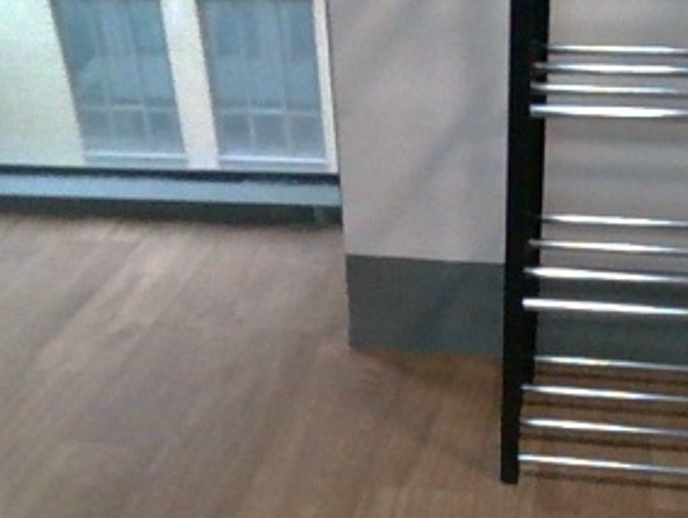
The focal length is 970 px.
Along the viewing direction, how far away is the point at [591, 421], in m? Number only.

0.938

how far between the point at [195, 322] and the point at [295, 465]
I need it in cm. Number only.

34.9

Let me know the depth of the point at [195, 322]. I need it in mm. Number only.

1240

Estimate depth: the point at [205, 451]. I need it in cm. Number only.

98.0

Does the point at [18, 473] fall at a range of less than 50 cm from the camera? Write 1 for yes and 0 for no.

0

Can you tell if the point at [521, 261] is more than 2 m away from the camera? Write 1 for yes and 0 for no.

0

